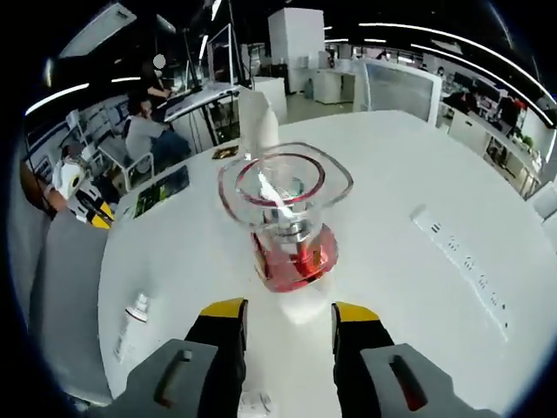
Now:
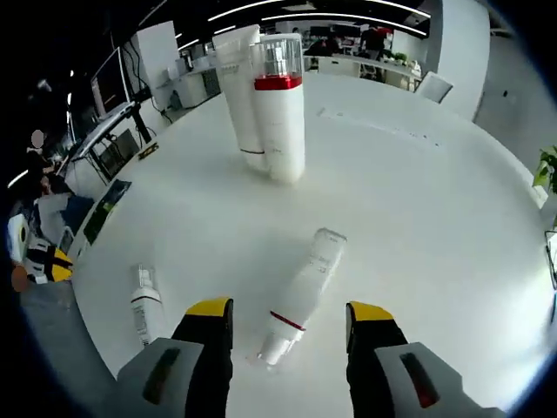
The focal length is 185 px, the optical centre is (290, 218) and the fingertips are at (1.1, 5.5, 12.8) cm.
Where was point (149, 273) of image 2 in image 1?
[147, 299]
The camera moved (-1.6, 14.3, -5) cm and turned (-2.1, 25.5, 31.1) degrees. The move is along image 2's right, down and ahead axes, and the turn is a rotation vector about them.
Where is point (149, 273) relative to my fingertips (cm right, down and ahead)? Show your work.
Match in image 1: (147, 299)
Lens distortion: too large to triangulate
Depth ≈ 14.4 cm
Right of the camera ≈ -14.7 cm
Down from the camera ≈ 5.7 cm
Offset = (right, down, depth) - fingertips = (-14.7, 5.7, 14.4) - (1.1, 5.5, 12.8) = (-15.8, 0.2, 1.6) cm
Is that point where the fingertips would close? no
